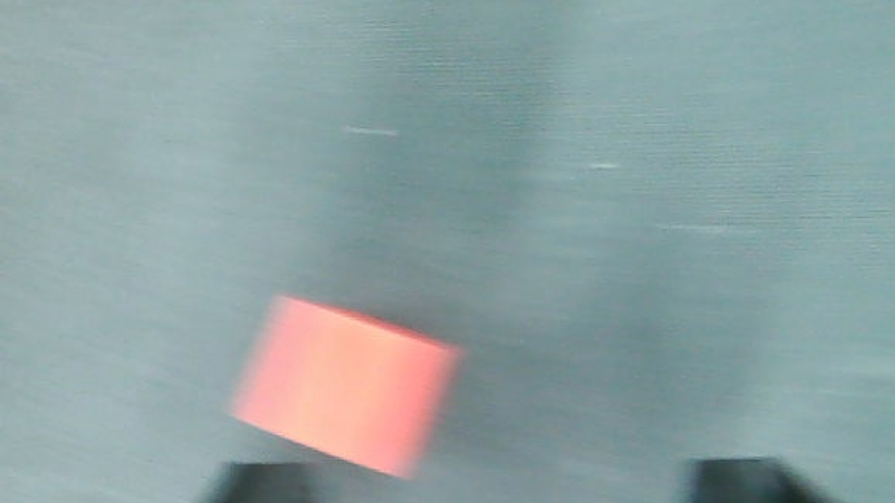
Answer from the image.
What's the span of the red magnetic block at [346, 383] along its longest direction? 5.6 centimetres
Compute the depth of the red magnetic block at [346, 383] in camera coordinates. 19.4 centimetres
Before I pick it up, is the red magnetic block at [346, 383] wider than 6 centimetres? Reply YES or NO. NO
